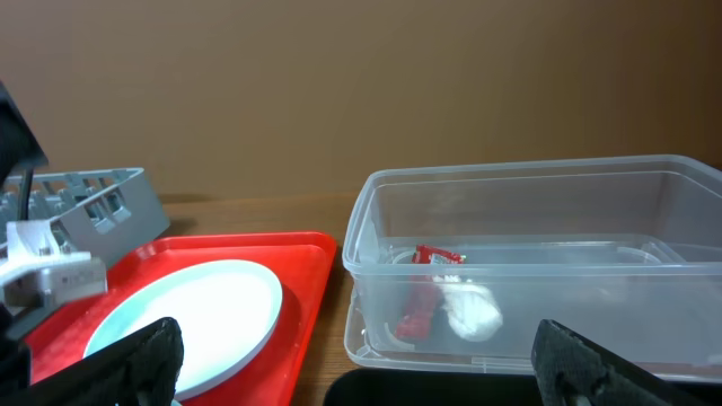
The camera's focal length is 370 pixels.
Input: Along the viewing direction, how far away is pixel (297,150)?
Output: 614 mm
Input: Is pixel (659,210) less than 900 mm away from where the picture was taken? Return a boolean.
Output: True
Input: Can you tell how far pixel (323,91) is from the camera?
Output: 565 mm
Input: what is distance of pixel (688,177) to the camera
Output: 337 mm
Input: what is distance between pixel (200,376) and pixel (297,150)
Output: 387 mm
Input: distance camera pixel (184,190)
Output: 678 mm
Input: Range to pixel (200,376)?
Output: 305 mm
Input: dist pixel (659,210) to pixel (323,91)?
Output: 448 mm
